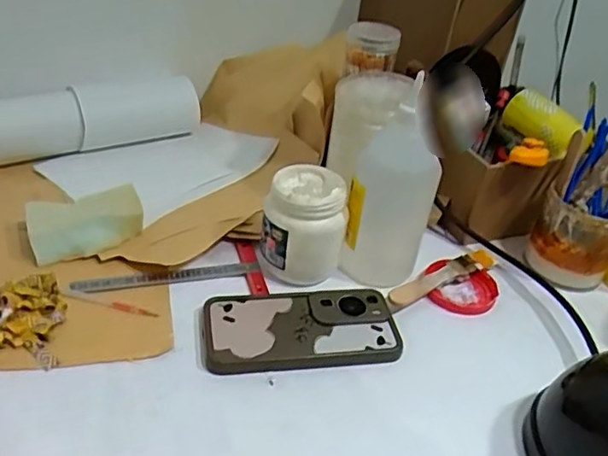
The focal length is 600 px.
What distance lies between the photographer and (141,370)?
18.33 inches

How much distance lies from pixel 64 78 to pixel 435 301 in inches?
17.21

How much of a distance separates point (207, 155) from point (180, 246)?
194 millimetres

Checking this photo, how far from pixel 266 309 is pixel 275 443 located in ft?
0.41

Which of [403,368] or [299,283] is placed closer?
[403,368]

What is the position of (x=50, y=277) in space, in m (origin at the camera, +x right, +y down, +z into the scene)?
(-0.220, 0.043, 0.517)

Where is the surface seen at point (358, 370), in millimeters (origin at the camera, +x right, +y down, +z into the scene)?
(44, 115, 481)

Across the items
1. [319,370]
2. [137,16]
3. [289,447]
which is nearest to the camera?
[289,447]

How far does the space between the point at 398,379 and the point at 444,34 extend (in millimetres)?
420

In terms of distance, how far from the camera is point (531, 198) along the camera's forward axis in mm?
637

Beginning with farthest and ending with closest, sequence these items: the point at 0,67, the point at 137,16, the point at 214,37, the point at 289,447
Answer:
the point at 214,37, the point at 137,16, the point at 0,67, the point at 289,447

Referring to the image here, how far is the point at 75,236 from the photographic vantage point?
0.55 m

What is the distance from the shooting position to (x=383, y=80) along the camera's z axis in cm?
60.6

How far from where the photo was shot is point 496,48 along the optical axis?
29.03 inches

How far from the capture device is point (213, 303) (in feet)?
1.69

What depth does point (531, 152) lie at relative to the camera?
1.900 feet

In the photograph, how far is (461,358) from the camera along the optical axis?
19.89 inches

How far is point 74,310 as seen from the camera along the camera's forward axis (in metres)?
0.51

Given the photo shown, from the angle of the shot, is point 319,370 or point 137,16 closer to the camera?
point 319,370

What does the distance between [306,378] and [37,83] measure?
402 mm

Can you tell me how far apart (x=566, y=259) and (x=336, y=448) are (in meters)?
0.32

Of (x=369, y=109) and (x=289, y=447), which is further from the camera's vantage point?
(x=369, y=109)

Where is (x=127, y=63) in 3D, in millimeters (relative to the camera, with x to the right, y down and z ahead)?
(-197, -184, 666)
